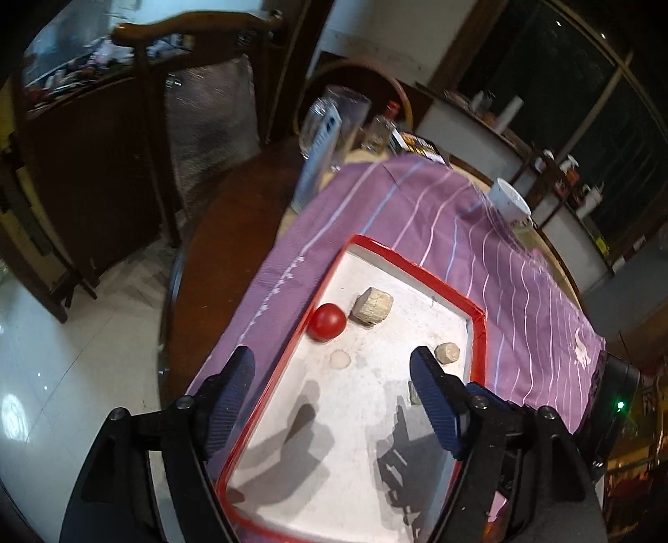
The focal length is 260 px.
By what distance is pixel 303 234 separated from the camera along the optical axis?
0.284m

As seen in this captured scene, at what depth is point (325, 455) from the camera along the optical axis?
0.585 feet

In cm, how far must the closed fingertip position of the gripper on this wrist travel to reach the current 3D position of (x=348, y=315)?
12.8

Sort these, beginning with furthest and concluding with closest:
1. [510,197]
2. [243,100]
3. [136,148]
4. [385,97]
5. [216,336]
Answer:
[385,97]
[136,148]
[243,100]
[510,197]
[216,336]

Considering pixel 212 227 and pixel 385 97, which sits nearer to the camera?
pixel 212 227

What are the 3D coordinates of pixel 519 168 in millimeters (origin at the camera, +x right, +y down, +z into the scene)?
(1130, -682, 1142)

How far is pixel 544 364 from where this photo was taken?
324 millimetres

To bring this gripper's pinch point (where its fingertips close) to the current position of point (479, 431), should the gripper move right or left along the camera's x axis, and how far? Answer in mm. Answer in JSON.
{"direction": "right", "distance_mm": 45}

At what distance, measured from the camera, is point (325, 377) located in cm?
21.7

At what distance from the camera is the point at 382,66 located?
1.139m

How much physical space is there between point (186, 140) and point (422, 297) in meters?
0.492

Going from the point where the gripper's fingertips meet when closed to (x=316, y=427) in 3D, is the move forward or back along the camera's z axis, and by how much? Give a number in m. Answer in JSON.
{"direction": "forward", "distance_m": 0.060}

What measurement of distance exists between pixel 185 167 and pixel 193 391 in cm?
44.2

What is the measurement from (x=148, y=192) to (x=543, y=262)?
138.4 cm

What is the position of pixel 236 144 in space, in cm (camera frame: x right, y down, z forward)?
(-22.6, -32.1, 51.4)

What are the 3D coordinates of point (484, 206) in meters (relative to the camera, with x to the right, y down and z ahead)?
(0.280, -0.136, 0.399)

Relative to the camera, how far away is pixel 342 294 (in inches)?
10.56

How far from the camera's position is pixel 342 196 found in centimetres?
30.3

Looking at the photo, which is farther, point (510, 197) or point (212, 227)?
point (510, 197)

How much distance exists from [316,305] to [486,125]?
5.078ft

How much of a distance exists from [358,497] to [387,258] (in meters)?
0.252

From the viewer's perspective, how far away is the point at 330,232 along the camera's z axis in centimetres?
29.0

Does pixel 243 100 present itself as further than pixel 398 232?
Yes

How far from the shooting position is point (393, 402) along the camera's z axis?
0.222 meters

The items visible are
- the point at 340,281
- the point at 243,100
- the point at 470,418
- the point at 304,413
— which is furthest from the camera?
the point at 243,100

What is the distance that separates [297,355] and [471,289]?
0.254 meters

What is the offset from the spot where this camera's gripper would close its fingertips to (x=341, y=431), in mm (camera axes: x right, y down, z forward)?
(8, 94, 63)
